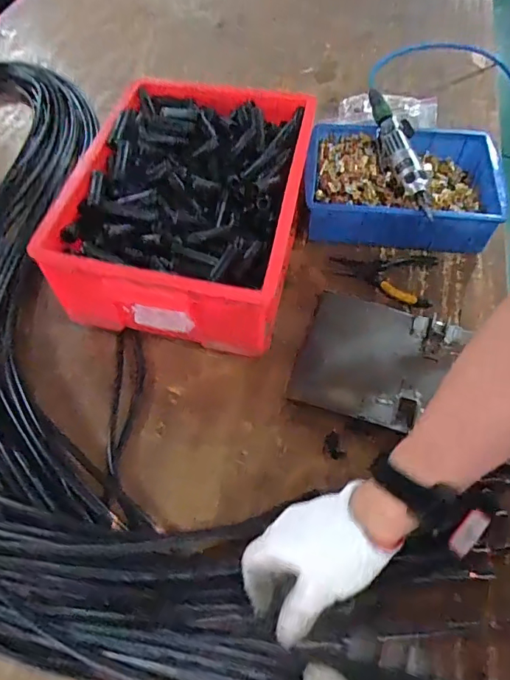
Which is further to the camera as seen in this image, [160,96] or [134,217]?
[160,96]

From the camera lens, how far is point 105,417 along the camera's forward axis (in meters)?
0.62

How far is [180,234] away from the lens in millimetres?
635

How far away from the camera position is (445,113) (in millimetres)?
976

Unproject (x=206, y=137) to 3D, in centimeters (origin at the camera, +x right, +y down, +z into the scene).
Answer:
(-7.2, -30.3, 71.5)

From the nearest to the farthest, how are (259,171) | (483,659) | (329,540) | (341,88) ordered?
(329,540) → (483,659) → (259,171) → (341,88)

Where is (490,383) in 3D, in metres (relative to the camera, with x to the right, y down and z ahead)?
(0.175, 0.032, 0.355)

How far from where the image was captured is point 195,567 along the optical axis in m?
0.49

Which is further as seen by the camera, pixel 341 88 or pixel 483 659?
pixel 341 88

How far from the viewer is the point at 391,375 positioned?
2.065 ft

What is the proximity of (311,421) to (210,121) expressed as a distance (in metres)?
0.47

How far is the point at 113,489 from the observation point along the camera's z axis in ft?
1.83

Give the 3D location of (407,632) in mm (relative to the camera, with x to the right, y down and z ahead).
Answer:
(155, 297, 485)

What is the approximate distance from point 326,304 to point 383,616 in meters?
0.39

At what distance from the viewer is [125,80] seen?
3.777 ft

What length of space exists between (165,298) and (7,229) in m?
0.40

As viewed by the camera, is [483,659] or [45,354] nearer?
[483,659]

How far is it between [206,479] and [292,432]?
0.12 m

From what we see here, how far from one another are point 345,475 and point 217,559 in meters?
0.18

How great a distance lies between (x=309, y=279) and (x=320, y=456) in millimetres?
269

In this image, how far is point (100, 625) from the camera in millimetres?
462

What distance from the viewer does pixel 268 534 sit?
1.374 feet

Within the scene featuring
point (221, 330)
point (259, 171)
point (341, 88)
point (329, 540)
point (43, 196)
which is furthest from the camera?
point (341, 88)
